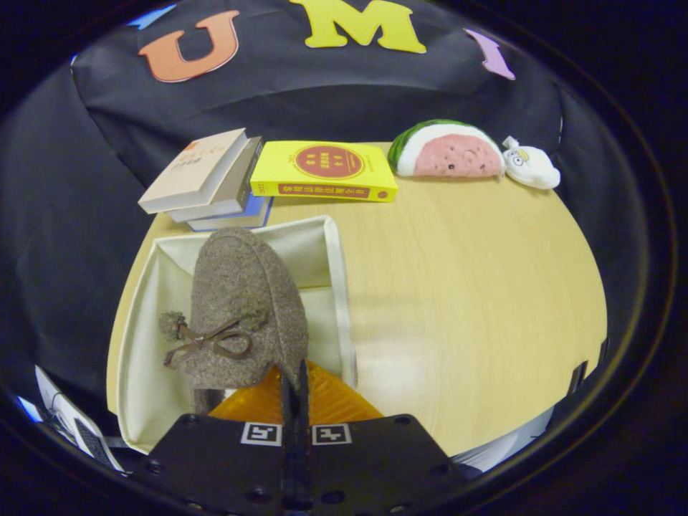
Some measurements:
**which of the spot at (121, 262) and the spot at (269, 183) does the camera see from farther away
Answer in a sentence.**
The spot at (121, 262) is more distant.

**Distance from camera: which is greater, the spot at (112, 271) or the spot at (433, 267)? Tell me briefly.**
The spot at (112, 271).

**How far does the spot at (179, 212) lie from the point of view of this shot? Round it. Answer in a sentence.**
The spot at (179, 212) sits about 14 inches away.

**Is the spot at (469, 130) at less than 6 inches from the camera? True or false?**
false

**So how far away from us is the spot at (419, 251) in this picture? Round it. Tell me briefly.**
Looks like 14 inches.

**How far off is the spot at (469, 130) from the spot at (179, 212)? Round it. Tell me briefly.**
approx 26 inches

